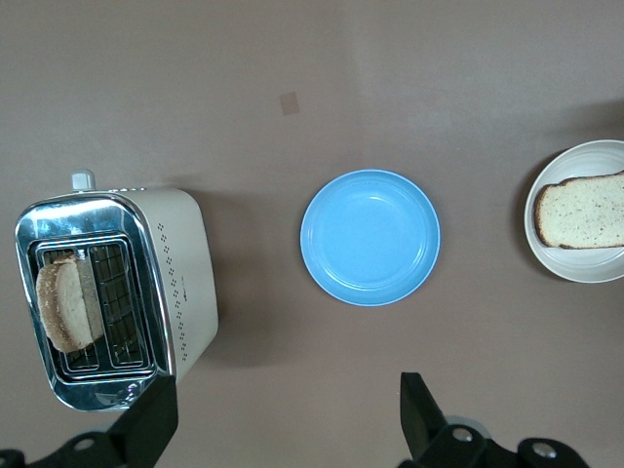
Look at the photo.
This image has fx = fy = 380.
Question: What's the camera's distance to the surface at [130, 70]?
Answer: 54.6cm.

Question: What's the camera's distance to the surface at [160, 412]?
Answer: 13.4cm.

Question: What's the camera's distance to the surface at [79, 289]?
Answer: 39.8cm.

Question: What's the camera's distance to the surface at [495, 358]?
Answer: 58.3cm.

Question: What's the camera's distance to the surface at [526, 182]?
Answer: 54.0cm.

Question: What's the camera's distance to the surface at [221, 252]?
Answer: 58.0cm.

